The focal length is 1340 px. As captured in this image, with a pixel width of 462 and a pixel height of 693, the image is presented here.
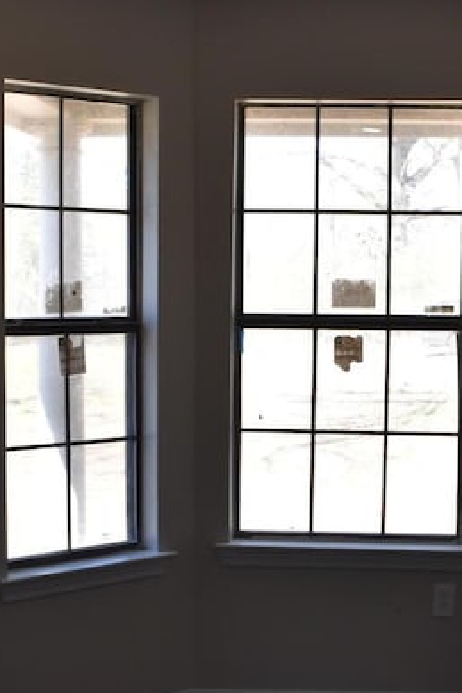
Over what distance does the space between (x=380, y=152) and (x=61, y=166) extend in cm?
116

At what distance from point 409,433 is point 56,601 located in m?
1.42

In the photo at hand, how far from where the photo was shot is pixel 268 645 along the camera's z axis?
494 centimetres

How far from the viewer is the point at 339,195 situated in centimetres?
493

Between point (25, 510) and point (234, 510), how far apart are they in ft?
2.70

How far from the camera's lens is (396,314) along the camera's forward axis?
193 inches

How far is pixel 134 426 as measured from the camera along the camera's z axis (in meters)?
4.86

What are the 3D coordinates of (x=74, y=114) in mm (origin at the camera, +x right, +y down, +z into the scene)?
(-537, -794, 4677)

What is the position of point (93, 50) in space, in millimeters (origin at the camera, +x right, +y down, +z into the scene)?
(-462, -1000, 4618)

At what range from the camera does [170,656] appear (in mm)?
4891

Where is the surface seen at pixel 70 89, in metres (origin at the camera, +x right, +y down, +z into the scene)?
(-0.54, -0.87, 4.61)

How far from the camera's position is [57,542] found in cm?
465

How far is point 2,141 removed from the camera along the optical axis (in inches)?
174

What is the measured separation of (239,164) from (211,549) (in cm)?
142

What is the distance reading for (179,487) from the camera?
16.0ft

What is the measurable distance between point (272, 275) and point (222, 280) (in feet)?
0.64

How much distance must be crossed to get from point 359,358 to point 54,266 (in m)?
1.16

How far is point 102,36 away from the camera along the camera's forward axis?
4.64 meters
